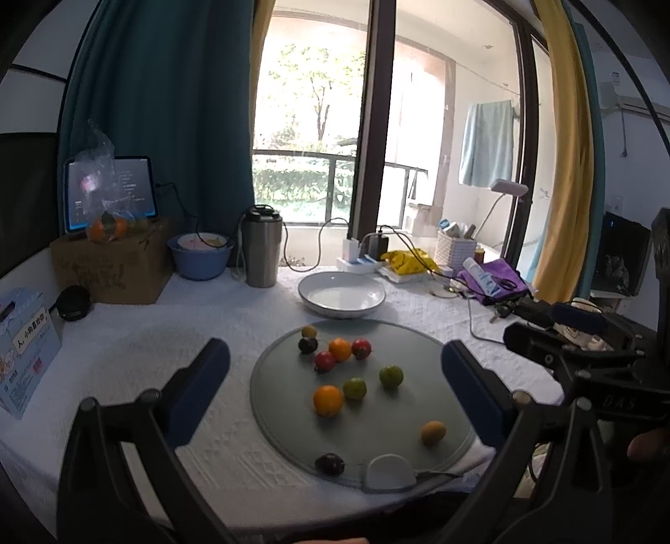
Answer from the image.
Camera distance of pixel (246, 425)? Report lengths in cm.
23.4 centimeters
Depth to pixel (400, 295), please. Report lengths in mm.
574 millimeters
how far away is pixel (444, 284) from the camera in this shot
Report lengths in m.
0.638 meters
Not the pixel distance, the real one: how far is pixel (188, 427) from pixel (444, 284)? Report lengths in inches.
26.3 inches
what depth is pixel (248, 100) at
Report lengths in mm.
396 millimeters
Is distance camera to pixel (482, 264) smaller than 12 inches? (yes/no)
no
